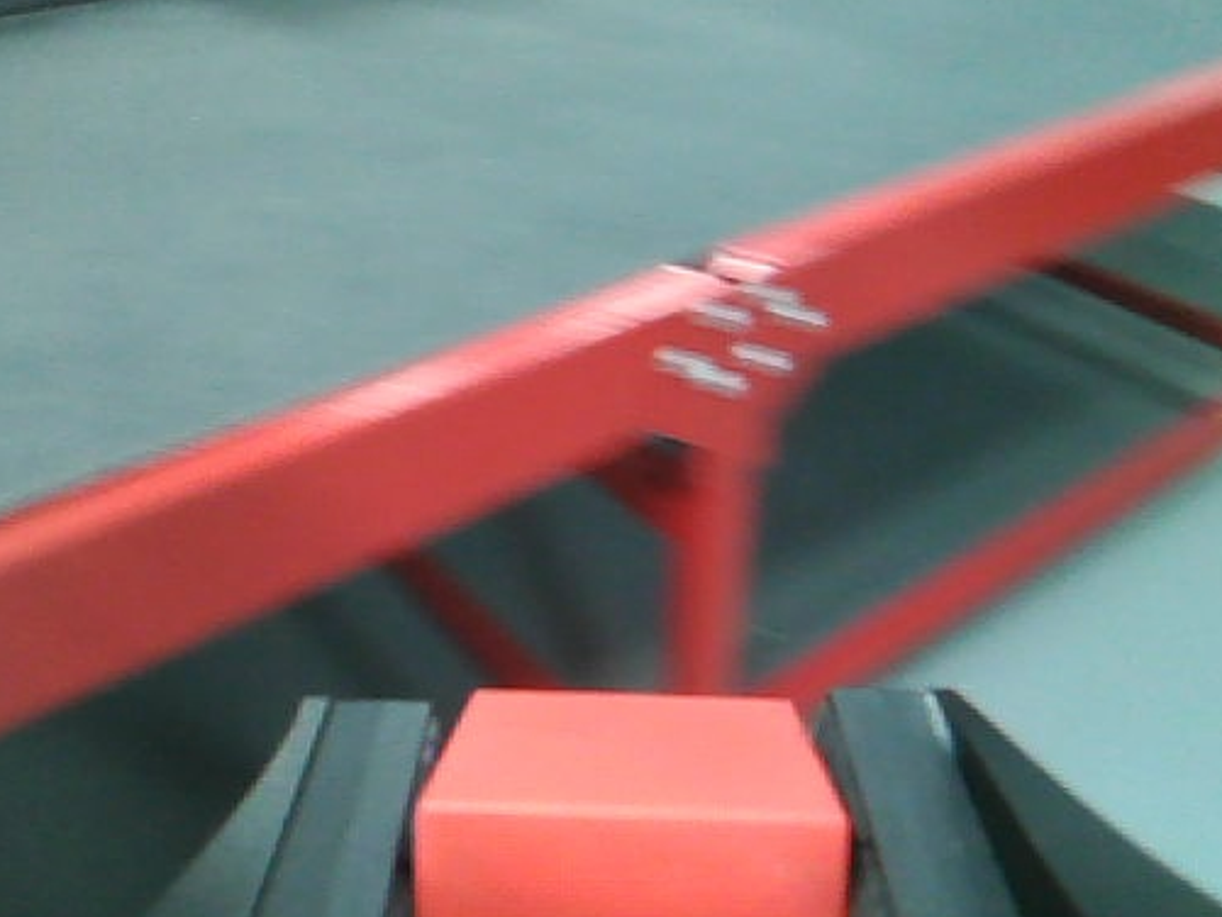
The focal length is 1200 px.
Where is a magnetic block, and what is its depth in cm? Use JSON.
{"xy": [632, 854], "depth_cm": 9.2}
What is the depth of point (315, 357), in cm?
67.3
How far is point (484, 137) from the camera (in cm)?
94.7
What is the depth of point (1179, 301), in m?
2.060
